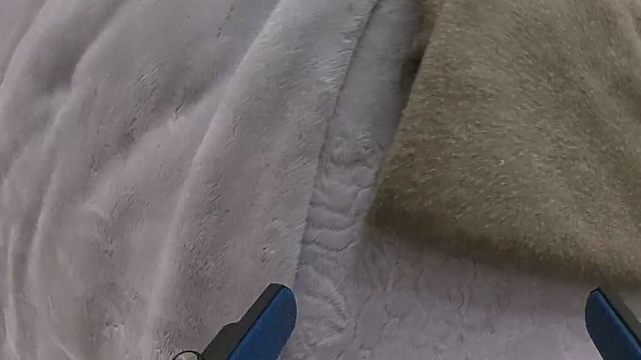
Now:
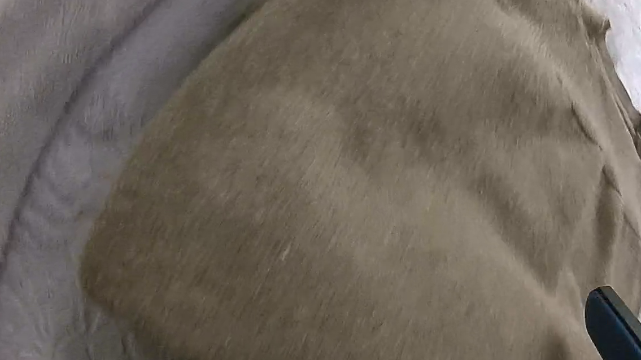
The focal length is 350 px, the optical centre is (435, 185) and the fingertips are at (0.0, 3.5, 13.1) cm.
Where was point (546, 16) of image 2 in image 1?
out of view
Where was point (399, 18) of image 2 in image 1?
[509, 2]
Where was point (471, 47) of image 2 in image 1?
[559, 2]
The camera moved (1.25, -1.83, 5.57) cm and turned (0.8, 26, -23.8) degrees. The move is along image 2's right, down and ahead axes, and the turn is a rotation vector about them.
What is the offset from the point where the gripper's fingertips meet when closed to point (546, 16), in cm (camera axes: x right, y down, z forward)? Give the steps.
Same point in image 1: out of view, so can't triangulate
Depth by eye ≈ 21.0 cm
Right of the camera ≈ 7.6 cm
Down from the camera ≈ -11.6 cm
From the fingertips = (right, down, depth) - fingertips = (7.6, -11.6, 21.0) - (0.0, 3.5, 13.1) = (7.6, -15.1, 7.9) cm
Would the fingertips close on that exact spot? no
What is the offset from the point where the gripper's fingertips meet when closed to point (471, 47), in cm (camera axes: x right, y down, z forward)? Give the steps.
Same point in image 1: (559, 2)
Lens distortion: too large to triangulate
Depth by eye ≈ 15.9 cm
Right of the camera ≈ 1.8 cm
Down from the camera ≈ -6.7 cm
From the fingertips = (right, down, depth) - fingertips = (1.8, -6.7, 15.9) - (0.0, 3.5, 13.1) = (1.8, -10.2, 2.8) cm
Would the fingertips close on that exact spot? no
